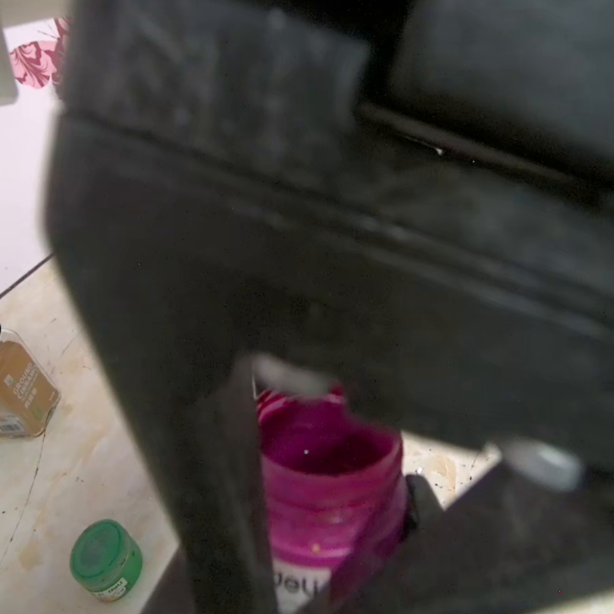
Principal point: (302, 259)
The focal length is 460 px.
pos of the green paint jar relative to cam, x right, y up, z forward, in cm
[-12.4, -17.5, 27.9]
